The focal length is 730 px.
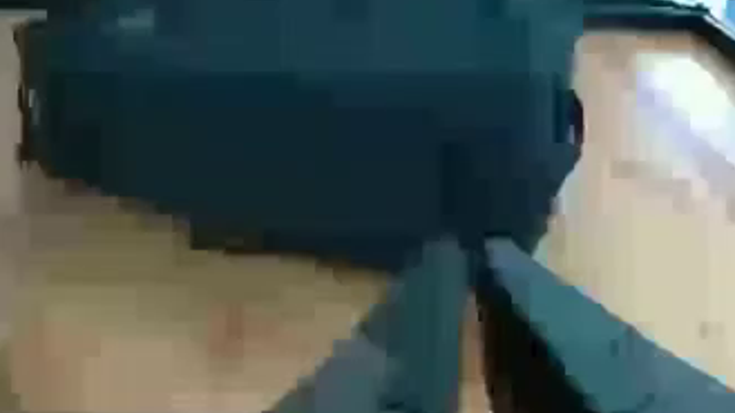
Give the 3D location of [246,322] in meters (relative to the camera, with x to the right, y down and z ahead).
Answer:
(-0.054, 0.052, 0.340)

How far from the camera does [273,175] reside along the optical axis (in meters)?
0.35

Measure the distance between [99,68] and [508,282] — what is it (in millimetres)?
314

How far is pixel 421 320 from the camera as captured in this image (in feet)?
0.25

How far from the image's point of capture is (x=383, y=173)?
343 millimetres

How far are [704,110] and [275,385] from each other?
0.43 m

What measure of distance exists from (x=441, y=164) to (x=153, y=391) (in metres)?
0.16

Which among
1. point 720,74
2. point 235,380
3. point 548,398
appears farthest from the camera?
point 720,74

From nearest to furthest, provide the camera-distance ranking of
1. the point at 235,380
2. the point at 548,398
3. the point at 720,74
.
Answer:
1. the point at 548,398
2. the point at 235,380
3. the point at 720,74

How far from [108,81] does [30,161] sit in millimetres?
132

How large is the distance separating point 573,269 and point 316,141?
0.500 ft

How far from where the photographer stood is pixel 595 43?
688 mm

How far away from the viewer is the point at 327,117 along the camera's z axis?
33.8cm

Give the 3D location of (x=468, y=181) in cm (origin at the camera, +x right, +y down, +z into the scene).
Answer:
(4.7, -1.2, 33.7)

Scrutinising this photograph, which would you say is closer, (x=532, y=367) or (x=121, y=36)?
(x=532, y=367)

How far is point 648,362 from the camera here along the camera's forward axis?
6.7 cm

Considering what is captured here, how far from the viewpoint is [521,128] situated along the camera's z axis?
327 mm

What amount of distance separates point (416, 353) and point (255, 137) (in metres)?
0.29

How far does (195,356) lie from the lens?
322 mm

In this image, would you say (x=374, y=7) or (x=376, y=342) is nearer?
(x=376, y=342)

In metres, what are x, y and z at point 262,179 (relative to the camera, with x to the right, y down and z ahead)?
(-0.050, -0.013, 0.356)

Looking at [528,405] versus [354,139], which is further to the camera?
[354,139]

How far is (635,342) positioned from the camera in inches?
2.80
